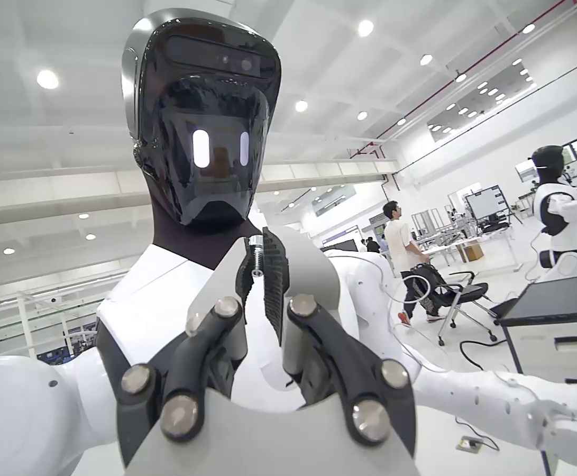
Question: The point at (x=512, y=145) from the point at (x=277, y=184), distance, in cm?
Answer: Roughly 565.0cm.

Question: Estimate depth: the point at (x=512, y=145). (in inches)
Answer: It's roughly 225.1in from the lens.

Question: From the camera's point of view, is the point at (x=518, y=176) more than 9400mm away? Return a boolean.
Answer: false

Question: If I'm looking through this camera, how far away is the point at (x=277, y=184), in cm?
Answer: Close to 660.5cm.

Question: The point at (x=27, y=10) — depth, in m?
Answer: About 2.323m from the camera.

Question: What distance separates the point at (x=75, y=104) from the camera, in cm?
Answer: Somewhere near 343.8cm.

